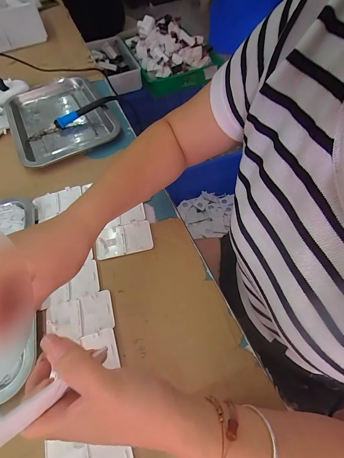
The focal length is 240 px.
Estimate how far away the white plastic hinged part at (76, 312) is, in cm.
31.9
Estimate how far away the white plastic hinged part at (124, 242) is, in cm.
37.7
